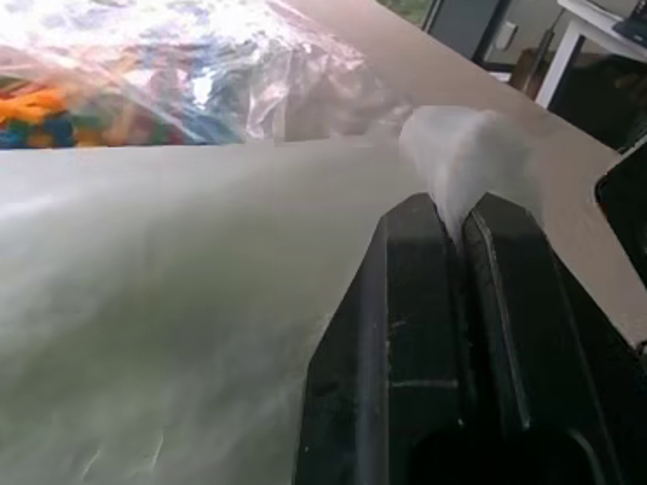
In camera coordinates, pixel x=141, y=373 has a depth of eight centimetres.
Of the two, pixel x=281, y=132 and pixel x=18, y=51, the one nearest the camera is pixel x=18, y=51.
Of the pair pixel x=287, y=59 and pixel x=408, y=141, the one farther out is pixel x=287, y=59.
Comparing pixel x=228, y=414 with pixel x=0, y=51, the object at greater depth is pixel x=0, y=51.
The distance separating pixel x=141, y=373 and pixel x=408, y=141 is roughly five centimetres.
